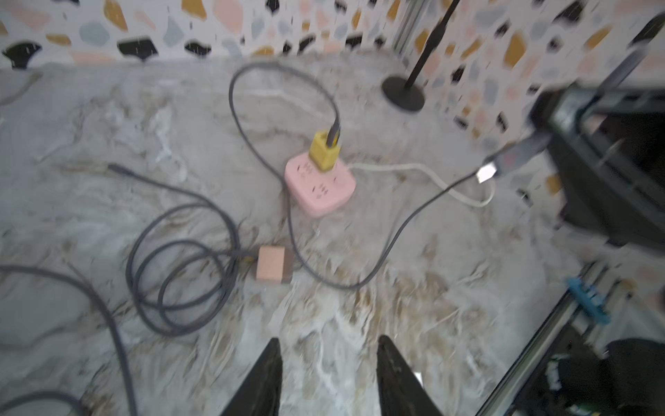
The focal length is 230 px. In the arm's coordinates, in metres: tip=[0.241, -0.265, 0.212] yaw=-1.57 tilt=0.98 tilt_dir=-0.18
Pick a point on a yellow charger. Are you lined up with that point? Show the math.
Yellow charger: pixel (324, 151)
Where the gripper would land if it went straight down: (281, 348)
Error right in the image ≈ 0.034 m
Error up in the image ≈ 0.238 m
Image right, in the arm's axes = (cos(yaw), sin(yaw)) = (cos(-1.57), sin(-1.57)) = (0.001, -1.000)
Image up, in the arm's axes = (-sin(yaw), cos(yaw)) = (1.000, 0.001)
Move = error right × image right + error up × image up = 0.034 × (0.001, -1.000) + 0.238 × (1.000, 0.001) = (0.238, -0.034) m
Goal = tip + move = (0.241, -0.265) + (0.238, -0.034) = (0.479, -0.299) m
Distance to move = √(0.238² + (-0.034)²) = 0.240 m
Lined up (within 0.02 m)? 0.240 ≥ 0.02, so no
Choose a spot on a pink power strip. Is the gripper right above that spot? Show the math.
Pink power strip: pixel (320, 187)
Where the gripper would land if it went straight down: (281, 348)
Error right in the image ≈ 0.039 m
Error up in the image ≈ 0.205 m
Image right, in the arm's axes = (cos(yaw), sin(yaw)) = (cos(-1.57), sin(-1.57)) = (0.001, -1.000)
Image up, in the arm's axes = (-sin(yaw), cos(yaw)) = (1.000, 0.001)
Move = error right × image right + error up × image up = 0.039 × (0.001, -1.000) + 0.205 × (1.000, 0.001) = (0.205, -0.039) m
Goal = tip + move = (0.241, -0.265) + (0.205, -0.039) = (0.446, -0.304) m
Distance to move = √(0.205² + (-0.039)²) = 0.209 m
Lined up (within 0.02 m)? 0.209 ≥ 0.02, so no
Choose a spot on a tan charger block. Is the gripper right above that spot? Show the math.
Tan charger block: pixel (271, 264)
Where the gripper would land if it went straight down: (281, 348)
Error right in the image ≈ -0.023 m
Error up in the image ≈ 0.087 m
Image right, in the arm's axes = (cos(yaw), sin(yaw)) = (cos(-1.57), sin(-1.57)) = (0.001, -1.000)
Image up, in the arm's axes = (-sin(yaw), cos(yaw)) = (1.000, 0.001)
Move = error right × image right + error up × image up = -0.023 × (0.001, -1.000) + 0.087 × (1.000, 0.001) = (0.087, 0.023) m
Goal = tip + move = (0.241, -0.265) + (0.087, 0.023) = (0.328, -0.242) m
Distance to move = √(0.087² + 0.023²) = 0.090 m
Lined up (within 0.02 m)? 0.090 ≥ 0.02, so no
